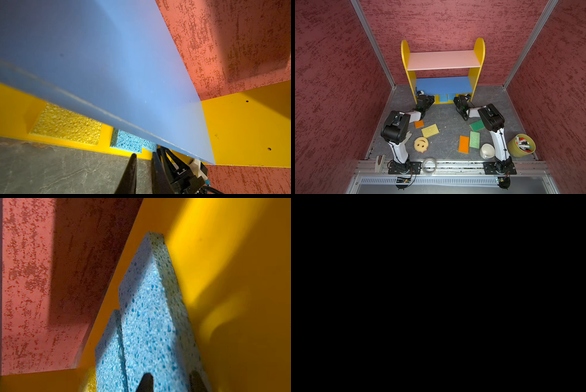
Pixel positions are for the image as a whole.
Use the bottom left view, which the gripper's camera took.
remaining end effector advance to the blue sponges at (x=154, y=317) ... 1.6 in
